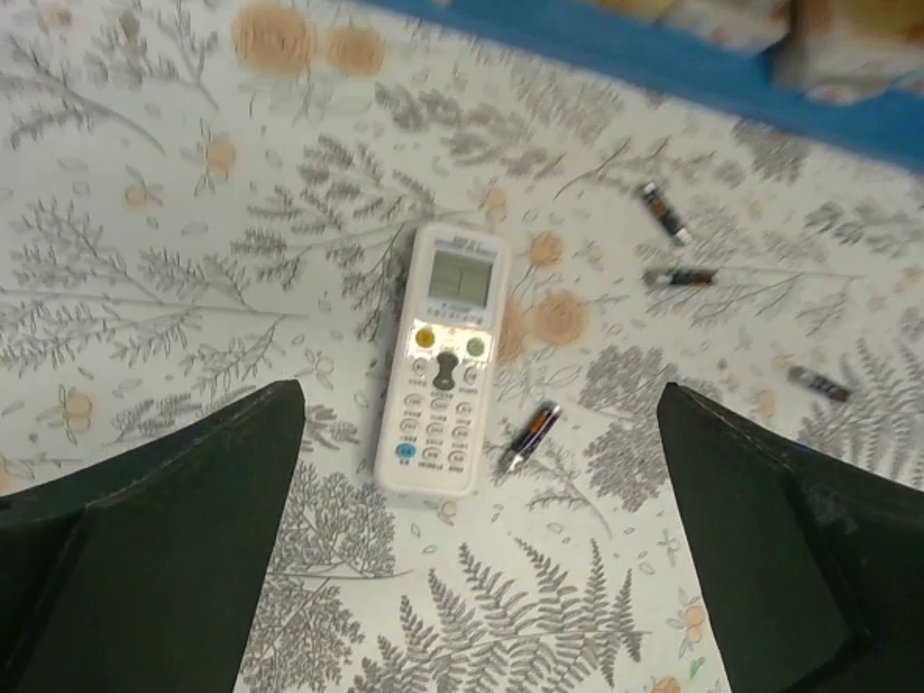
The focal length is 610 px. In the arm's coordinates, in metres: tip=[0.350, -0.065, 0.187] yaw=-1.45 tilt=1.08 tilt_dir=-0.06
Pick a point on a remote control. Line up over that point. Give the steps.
Remote control: pixel (431, 436)
Where the gripper would land: (386, 412)
Gap right in the image ≈ 0.021 m
Gap up in the image ≈ -0.011 m
Image right, in the arm's axes = (cos(yaw), sin(yaw)) = (cos(-1.45), sin(-1.45)) = (0.121, -0.993)
Image up, in the arm's axes = (-sin(yaw), cos(yaw)) = (0.993, 0.121)
Move = gap right × image right + gap up × image up = 0.021 × (0.121, -0.993) + (-0.011) × (0.993, 0.121) = (-0.008, -0.022) m
Target = tip + move = (0.350, -0.065) + (-0.008, -0.022) = (0.342, -0.087) m
Length of the move = √((-0.008)² + (-0.022)²) = 0.023 m
Already lined up (within 0.02 m)? 0.023 ≥ 0.02, so no
